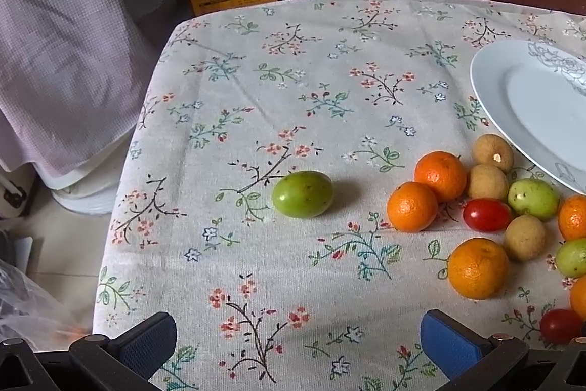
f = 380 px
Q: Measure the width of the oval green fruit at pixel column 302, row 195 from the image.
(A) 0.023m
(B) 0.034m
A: (B) 0.034m
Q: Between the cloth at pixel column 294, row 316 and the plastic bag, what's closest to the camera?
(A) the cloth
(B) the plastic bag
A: (A) the cloth
